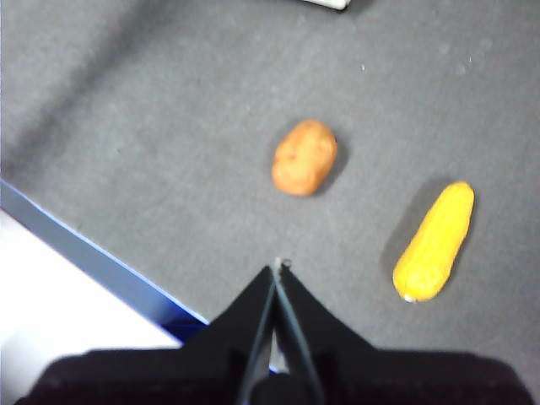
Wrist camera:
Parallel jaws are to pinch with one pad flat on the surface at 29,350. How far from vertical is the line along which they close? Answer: 3°.
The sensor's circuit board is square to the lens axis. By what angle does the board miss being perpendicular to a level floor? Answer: 65°.
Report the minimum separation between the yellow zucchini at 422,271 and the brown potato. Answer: 108 mm.
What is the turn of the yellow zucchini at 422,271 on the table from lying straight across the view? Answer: 54°.
